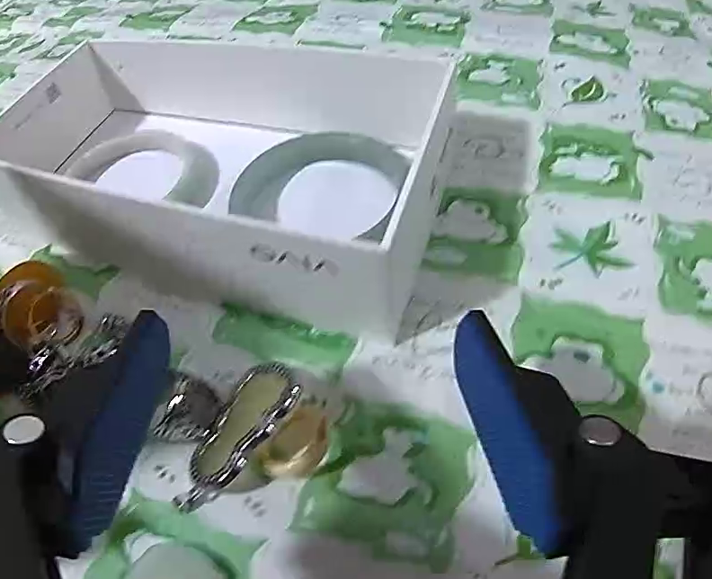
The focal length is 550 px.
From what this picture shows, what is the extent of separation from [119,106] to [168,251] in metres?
0.14

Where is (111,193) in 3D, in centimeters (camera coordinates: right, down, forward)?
(-7.6, -2.8, 15.8)

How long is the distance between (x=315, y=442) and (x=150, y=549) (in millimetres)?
56

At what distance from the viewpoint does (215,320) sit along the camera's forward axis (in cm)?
18.0

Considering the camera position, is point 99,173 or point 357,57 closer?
point 357,57

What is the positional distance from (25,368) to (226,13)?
0.869 feet

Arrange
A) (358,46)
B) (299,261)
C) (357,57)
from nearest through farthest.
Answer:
(299,261), (357,57), (358,46)

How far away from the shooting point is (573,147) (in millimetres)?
213

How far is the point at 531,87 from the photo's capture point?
0.24 m

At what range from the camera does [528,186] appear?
0.668 feet

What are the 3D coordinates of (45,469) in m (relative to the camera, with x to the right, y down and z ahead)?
(-0.045, 0.029, 0.070)

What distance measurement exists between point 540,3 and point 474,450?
26.9 cm

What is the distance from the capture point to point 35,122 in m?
0.22

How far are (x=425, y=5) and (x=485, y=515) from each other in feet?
0.91

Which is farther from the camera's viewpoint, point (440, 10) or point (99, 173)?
point (440, 10)

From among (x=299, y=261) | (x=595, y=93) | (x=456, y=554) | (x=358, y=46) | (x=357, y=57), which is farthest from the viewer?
(x=358, y=46)

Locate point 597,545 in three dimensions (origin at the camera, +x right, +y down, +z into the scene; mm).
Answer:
(31, 34, 60)

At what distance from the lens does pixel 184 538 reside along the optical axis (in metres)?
0.14

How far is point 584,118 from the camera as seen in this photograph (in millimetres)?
222

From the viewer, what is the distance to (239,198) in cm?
20.5

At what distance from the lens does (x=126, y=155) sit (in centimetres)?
24.0

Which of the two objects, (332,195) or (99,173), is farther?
(99,173)

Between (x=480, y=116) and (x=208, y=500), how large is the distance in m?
0.19
